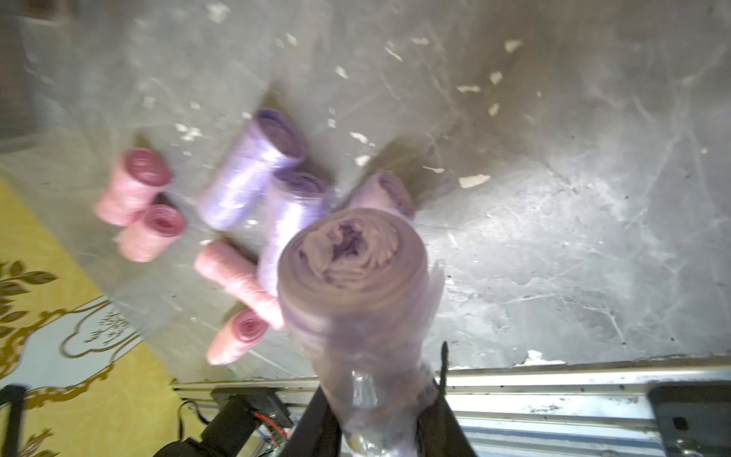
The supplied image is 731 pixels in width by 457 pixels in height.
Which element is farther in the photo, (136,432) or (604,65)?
(136,432)

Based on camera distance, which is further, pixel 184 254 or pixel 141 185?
pixel 184 254

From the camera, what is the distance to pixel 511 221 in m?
0.15

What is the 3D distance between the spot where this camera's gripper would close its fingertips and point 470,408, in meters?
0.19

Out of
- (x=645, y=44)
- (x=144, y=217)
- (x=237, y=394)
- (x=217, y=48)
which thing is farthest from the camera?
(x=237, y=394)

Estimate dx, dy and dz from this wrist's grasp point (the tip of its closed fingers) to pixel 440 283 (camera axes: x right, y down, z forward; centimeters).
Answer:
(4.8, -1.4, 9.1)

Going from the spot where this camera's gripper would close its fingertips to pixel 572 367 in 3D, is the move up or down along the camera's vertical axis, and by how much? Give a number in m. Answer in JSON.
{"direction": "down", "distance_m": 0.038}

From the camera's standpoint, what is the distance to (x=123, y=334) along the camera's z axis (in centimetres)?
56.3

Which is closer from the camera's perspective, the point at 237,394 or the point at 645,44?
the point at 645,44

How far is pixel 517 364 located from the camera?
193 millimetres

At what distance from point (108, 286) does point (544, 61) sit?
711mm

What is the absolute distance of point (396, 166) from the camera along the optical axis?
0.540 ft

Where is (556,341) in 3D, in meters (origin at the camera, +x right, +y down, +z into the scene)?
(0.123, 0.070, 0.173)

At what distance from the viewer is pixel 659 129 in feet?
0.36

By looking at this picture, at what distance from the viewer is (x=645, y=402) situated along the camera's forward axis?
163 mm

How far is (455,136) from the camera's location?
0.14m

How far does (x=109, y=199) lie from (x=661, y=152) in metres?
0.43

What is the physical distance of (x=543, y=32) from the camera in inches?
4.44

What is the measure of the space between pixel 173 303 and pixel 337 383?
1.503ft

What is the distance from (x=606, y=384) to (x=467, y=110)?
19.0cm

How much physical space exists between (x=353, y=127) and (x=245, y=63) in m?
0.09

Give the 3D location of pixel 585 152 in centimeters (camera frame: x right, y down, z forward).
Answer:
(10.3, -3.5, 12.5)

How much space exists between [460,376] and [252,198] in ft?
0.71

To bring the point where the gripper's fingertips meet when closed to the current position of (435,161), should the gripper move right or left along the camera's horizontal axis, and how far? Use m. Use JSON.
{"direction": "right", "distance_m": 0.037}

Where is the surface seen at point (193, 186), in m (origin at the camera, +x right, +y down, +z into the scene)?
(-0.182, -0.041, 0.258)

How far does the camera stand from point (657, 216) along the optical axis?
124 mm

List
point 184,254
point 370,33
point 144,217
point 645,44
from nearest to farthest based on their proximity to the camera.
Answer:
1. point 645,44
2. point 370,33
3. point 144,217
4. point 184,254
